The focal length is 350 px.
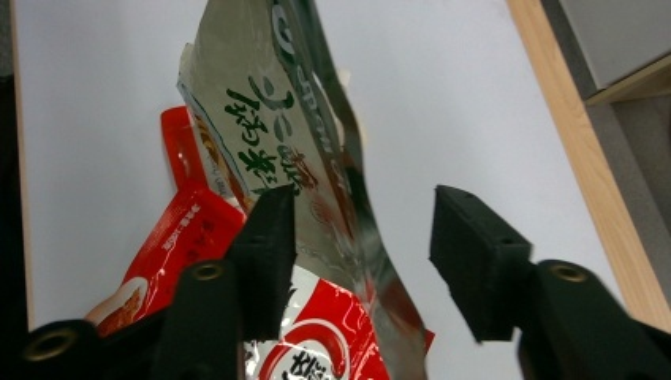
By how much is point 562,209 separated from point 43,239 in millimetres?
455

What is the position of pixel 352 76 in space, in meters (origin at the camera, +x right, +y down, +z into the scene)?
(0.017, -0.109, 0.332)

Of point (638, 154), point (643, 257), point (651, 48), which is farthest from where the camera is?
point (638, 154)

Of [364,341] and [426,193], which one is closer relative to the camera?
[364,341]

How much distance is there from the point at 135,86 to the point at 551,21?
1619mm

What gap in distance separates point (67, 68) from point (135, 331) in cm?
29.1

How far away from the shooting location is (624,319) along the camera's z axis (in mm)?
54

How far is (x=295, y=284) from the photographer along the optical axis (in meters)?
0.26

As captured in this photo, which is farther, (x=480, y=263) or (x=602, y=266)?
(x=602, y=266)

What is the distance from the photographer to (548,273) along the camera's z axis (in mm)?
66

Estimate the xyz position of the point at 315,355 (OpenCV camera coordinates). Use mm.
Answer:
(-14, 122, 253)

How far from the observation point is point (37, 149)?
24.5 centimetres

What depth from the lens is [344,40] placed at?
34.3cm

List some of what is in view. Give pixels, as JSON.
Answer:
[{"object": "packet", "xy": [277, 119]}]

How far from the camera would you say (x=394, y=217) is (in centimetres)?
30.4

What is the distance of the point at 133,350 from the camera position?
0.06m

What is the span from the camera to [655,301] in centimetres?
38.5

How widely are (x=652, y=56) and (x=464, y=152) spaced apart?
4.056ft
